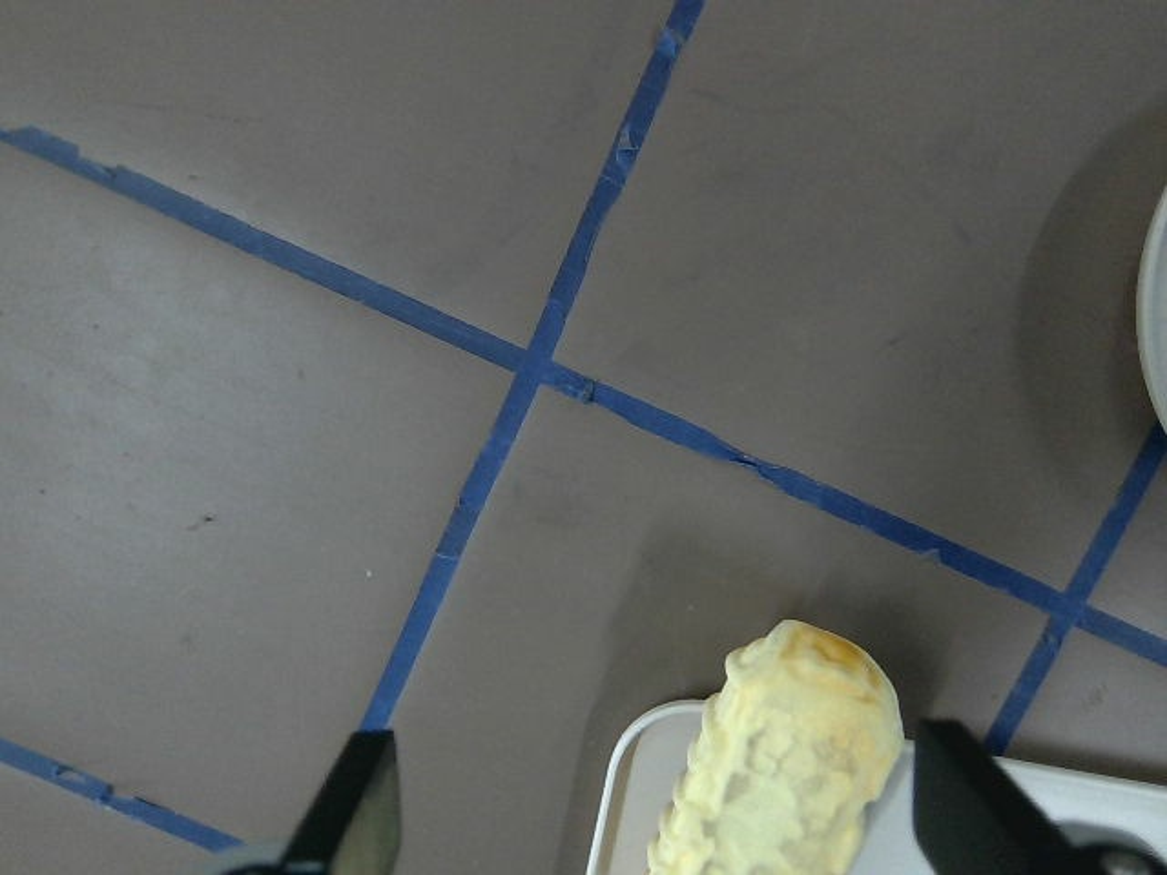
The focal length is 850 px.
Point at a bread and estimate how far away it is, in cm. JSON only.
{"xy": [799, 739], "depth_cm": 29.2}
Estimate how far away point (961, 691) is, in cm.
34.7
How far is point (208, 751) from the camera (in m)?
0.35
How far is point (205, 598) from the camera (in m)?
0.34
